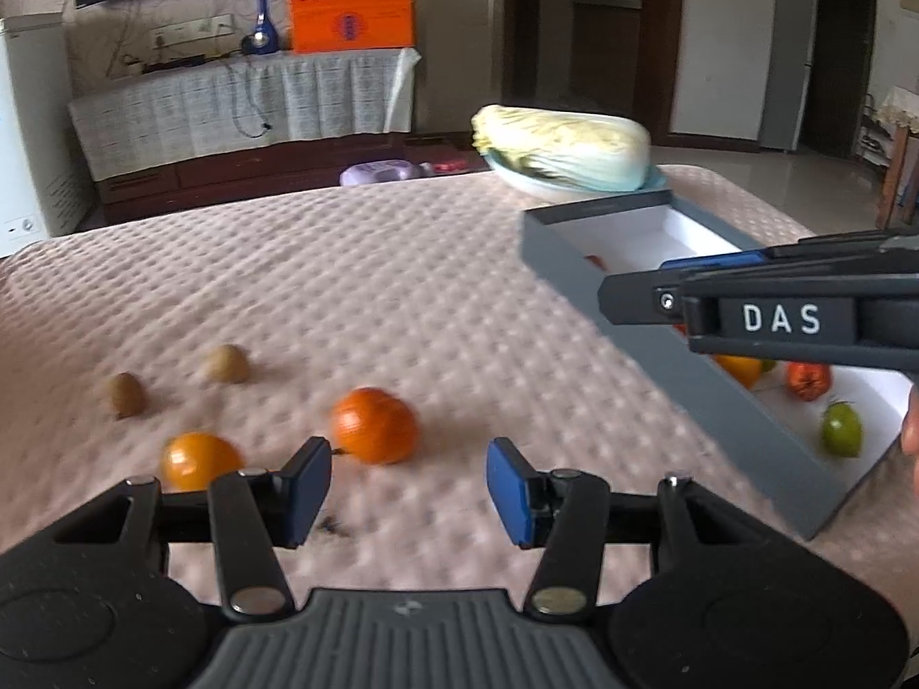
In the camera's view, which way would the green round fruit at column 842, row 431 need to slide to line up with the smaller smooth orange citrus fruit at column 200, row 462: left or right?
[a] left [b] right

a

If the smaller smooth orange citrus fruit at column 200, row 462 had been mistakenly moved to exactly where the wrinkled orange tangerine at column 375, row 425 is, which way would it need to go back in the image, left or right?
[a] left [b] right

a

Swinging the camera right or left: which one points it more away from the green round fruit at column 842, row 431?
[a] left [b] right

a

